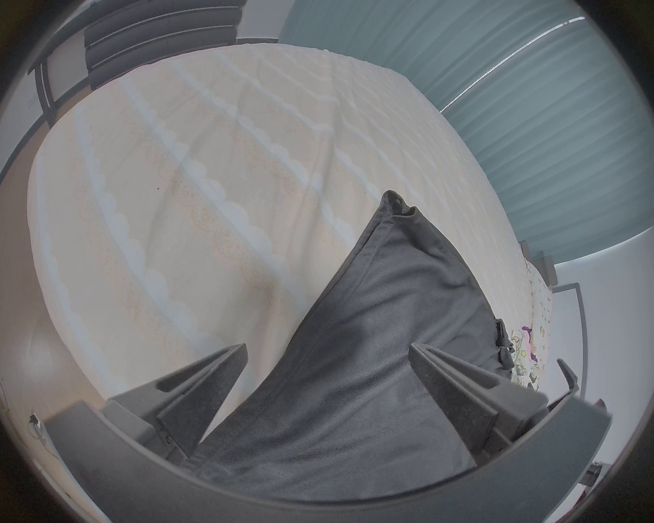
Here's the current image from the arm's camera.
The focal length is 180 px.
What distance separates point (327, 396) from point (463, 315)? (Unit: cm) The direct distance between point (327, 396) and point (463, 315) works out to 24 centimeters.
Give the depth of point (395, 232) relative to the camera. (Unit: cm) The range from the camera to point (395, 232) is 19 centimeters.
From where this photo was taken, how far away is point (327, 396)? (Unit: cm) Relative to the camera, point (327, 396) sits at a depth of 11 centimeters.
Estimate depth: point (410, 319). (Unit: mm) Point (410, 319) has a depth from the camera of 173 millimeters.
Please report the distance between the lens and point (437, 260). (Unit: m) Point (437, 260) is at a depth of 0.21 meters.
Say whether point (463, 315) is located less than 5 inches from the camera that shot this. no
